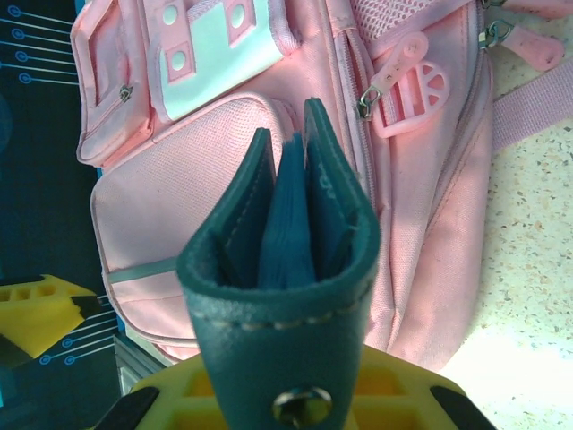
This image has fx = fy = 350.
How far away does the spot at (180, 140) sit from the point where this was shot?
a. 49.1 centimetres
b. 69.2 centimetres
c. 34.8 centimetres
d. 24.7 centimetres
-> d
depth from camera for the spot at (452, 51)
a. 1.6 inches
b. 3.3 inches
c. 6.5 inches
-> c
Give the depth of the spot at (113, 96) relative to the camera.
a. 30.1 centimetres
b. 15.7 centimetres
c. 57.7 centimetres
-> a
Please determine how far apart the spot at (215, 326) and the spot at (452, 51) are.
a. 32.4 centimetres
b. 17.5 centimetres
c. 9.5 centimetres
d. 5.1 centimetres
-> b
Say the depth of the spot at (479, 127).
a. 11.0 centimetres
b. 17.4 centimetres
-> b
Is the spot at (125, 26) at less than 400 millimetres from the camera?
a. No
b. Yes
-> b
